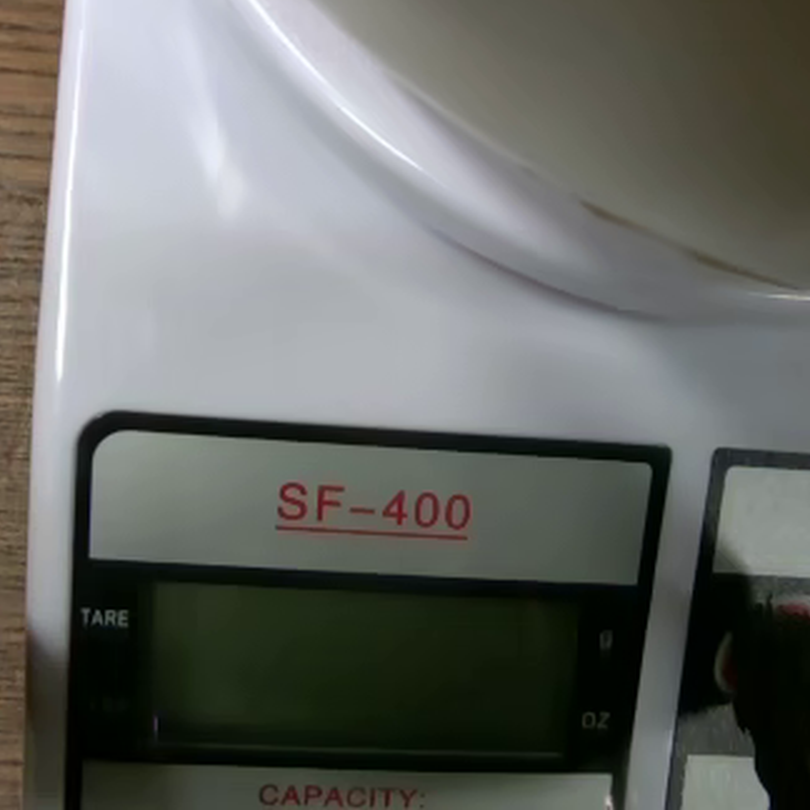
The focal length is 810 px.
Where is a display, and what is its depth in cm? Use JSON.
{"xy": [291, 668], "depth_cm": 9.5}
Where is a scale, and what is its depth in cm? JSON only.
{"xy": [408, 471], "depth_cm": 9.3}
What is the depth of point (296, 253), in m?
0.091
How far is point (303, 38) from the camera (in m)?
0.089
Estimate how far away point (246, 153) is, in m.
0.091
